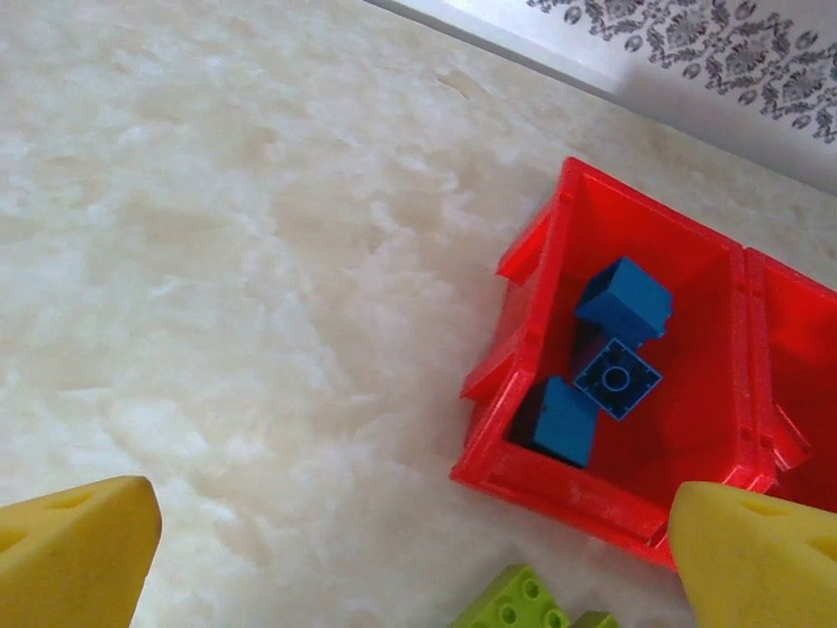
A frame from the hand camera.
- For the blue lego at (625, 301) and the lime green lego at (515, 601), which is closer to the gripper's fingertips? Format: JSON
- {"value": "lime green lego"}
- quick one: in the image, would the blue brick at (611, 373) go down or up to get to the lime green lego at (515, 601)? Format: JSON
- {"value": "down"}
- To keep away from the blue brick at (611, 373), should the gripper head left or head right? Format: JSON
- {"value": "left"}
